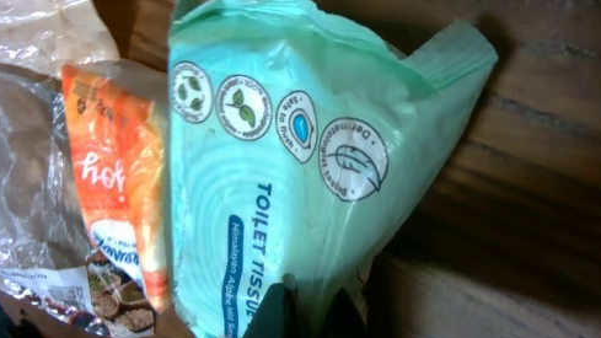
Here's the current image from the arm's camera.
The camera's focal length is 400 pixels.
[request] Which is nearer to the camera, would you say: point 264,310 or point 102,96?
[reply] point 264,310
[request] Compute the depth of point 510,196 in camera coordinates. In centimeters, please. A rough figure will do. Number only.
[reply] 8
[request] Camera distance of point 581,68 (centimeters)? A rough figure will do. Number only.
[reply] 6
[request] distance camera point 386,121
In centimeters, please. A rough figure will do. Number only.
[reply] 7
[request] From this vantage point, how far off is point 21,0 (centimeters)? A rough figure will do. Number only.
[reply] 12
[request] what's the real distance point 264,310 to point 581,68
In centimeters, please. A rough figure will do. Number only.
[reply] 7
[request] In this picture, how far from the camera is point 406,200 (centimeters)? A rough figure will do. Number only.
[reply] 8
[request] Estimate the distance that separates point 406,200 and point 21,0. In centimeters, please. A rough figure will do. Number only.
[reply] 13
